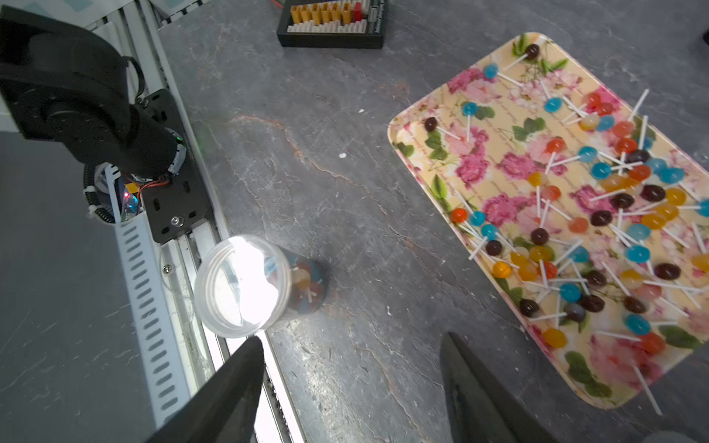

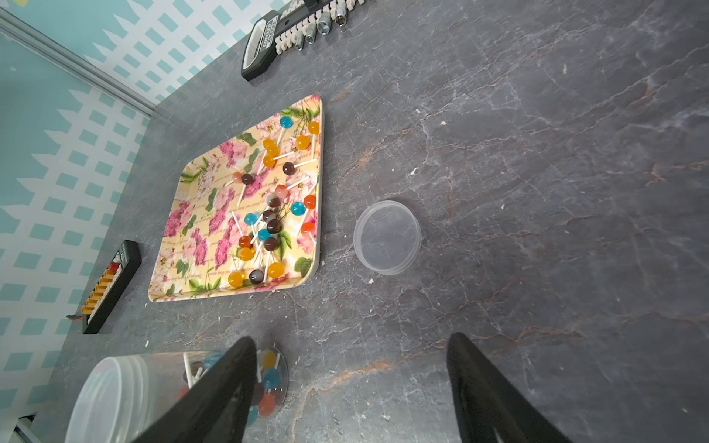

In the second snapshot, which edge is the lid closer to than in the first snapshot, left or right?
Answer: Right.
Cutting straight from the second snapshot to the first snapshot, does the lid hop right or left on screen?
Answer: Left.
